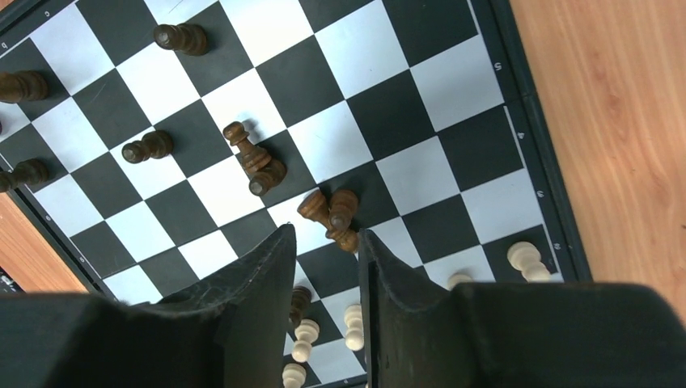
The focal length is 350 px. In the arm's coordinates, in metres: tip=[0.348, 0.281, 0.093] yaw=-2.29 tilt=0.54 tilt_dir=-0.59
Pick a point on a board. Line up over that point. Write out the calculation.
Board: pixel (379, 90)
Spot straight below the gripper: (334, 203)
Offset right in the picture ≈ 0.023 m
Offset up in the picture ≈ 0.056 m
Picture right, in the arm's axes = (cos(yaw), sin(yaw)) = (cos(-2.29), sin(-2.29)) = (-0.659, -0.752)
Picture up, in the arm's axes = (-sin(yaw), cos(yaw)) = (0.752, -0.659)
Move = offset right × picture right + offset up × picture up = 0.023 × (-0.659, -0.752) + 0.056 × (0.752, -0.659) = (0.027, -0.054) m
New position = tip + move = (0.348, 0.281) + (0.027, -0.054) = (0.375, 0.227) m
Length of the move = √(0.027² + (-0.054)²) = 0.060 m
Lined up to begin with (within 0.02 m)? 0.060 ≥ 0.02, so no
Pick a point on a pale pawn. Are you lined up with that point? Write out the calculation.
Pale pawn: pixel (308, 327)
Spot straight below the gripper: (334, 203)
Offset right in the picture ≈ -0.020 m
Offset up in the picture ≈ -0.095 m
Picture right, in the arm's axes = (cos(yaw), sin(yaw)) = (cos(-2.29), sin(-2.29)) = (-0.659, -0.752)
Picture up, in the arm's axes = (-sin(yaw), cos(yaw)) = (0.752, -0.659)
Move = offset right × picture right + offset up × picture up = -0.020 × (-0.659, -0.752) + (-0.095) × (0.752, -0.659) = (-0.058, 0.078) m
New position = tip + move = (0.348, 0.281) + (-0.058, 0.078) = (0.290, 0.359) m
Length of the move = √((-0.058)² + 0.078²) = 0.097 m
Lined up (within 0.02 m)? 0.097 ≥ 0.02, so no
